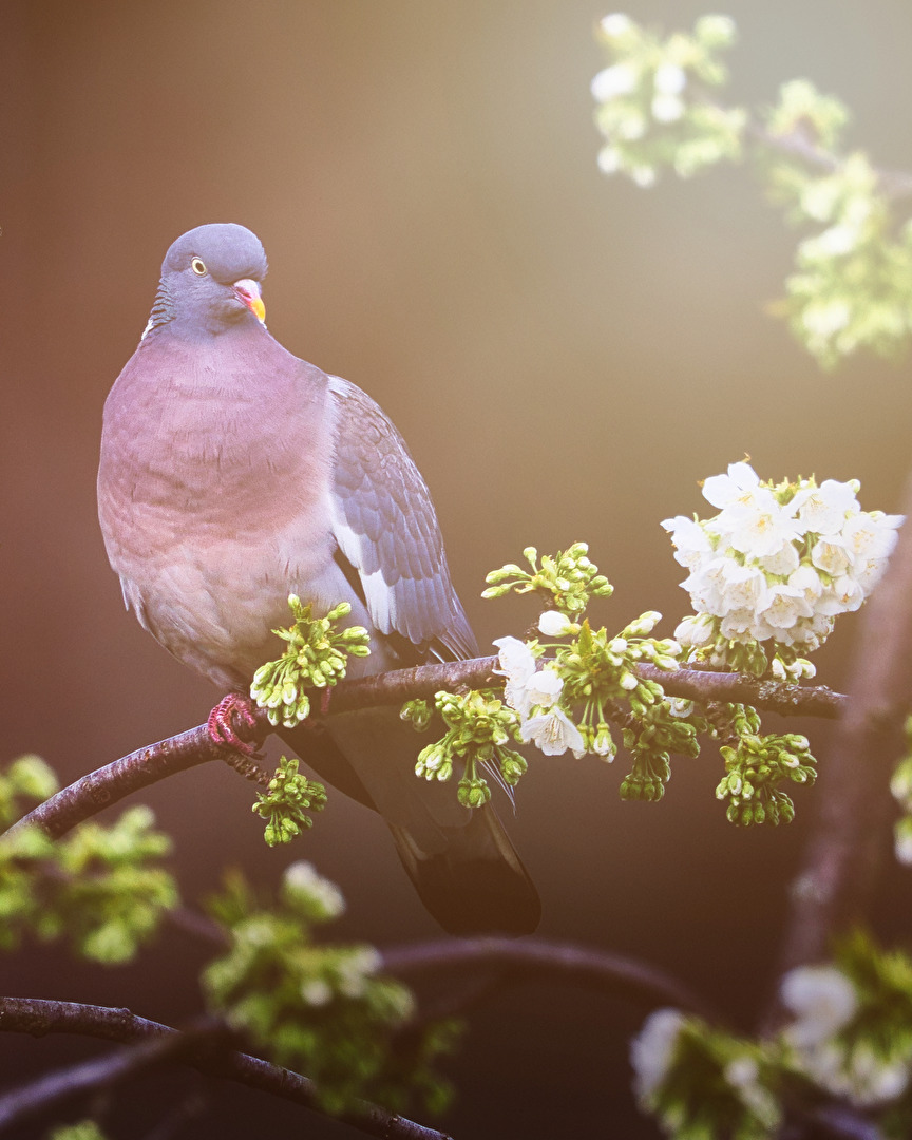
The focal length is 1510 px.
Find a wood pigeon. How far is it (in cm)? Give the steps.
Location: (281, 527)
Opposite edges: (167, 259), (502, 931)
Apparent size = sqrt((502 - 167)**2 + (931 - 259)**2) = 751 px
Actual size ~ 39.6 cm
Distance = focal length * actual size / apparent size = 1510 * 39.6 / 751 = 79.6 cm
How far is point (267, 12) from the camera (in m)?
0.916
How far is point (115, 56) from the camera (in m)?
0.914
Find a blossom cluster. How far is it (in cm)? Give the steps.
Location: (777, 564)
Opposite edges: (676, 631), (899, 515)
Apparent size = sqrt((899 - 676)**2 + (631 - 515)**2) = 251 px
Actual size ~ 10.5 cm
Distance = focal length * actual size / apparent size = 1510 * 10.5 / 251 = 63.2 cm
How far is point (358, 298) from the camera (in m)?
0.921
